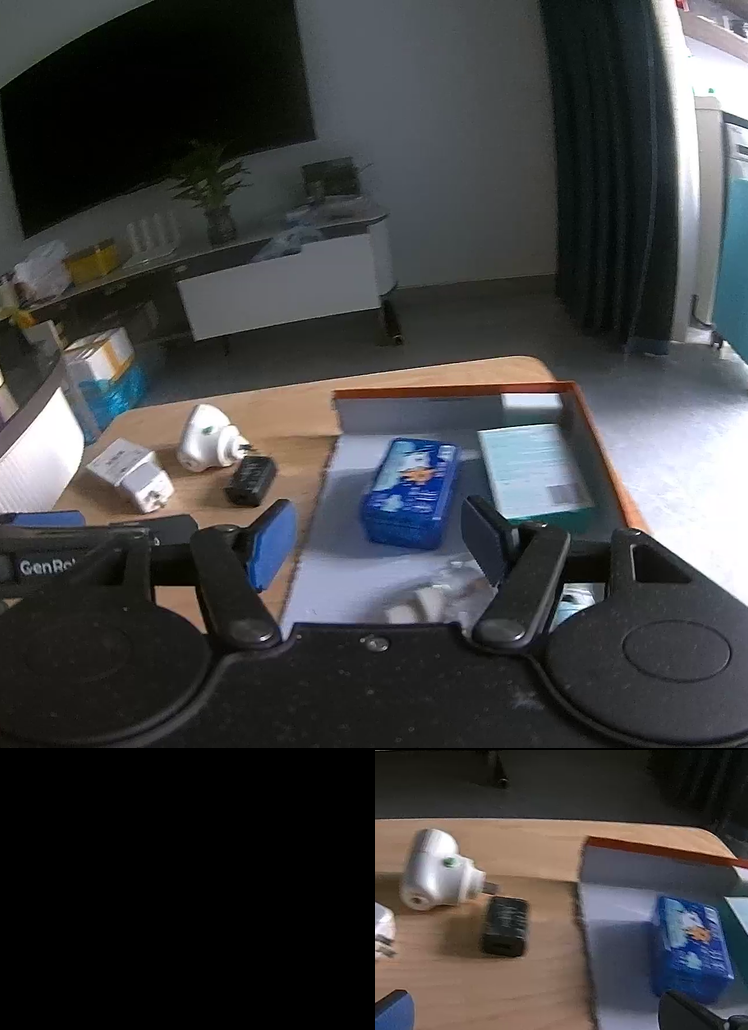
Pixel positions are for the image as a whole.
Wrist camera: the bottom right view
Q: Find the true width of the small black adapter at pixel x=506, y=926.
A: around 3.3 centimeters
Q: closest to cam between the wooden table at pixel x=459, y=1020 and the small black adapter at pixel x=506, y=926?
A: the wooden table
Q: Tell me which of the white round plug at pixel x=437, y=874 and the orange-rimmed tray at pixel x=667, y=854 sits nearer to the lens.
A: the white round plug
Q: How far off is the blue pack at pixel x=691, y=950 from whoever took this picture?
A: around 28.4 centimeters
